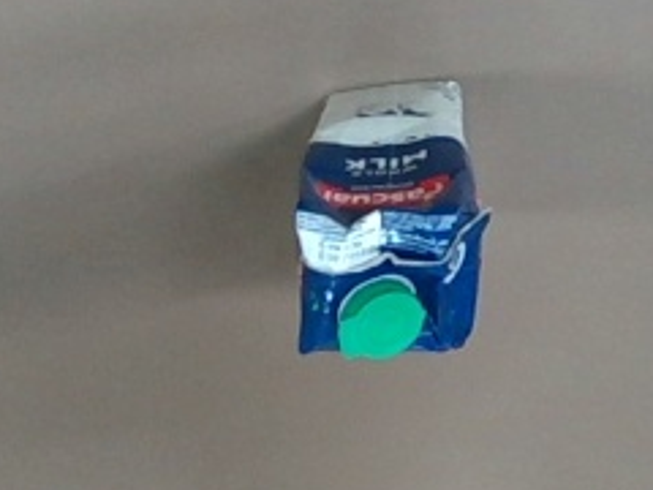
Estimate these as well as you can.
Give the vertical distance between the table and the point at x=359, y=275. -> 18.9 centimetres.
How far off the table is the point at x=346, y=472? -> 0.0 centimetres.
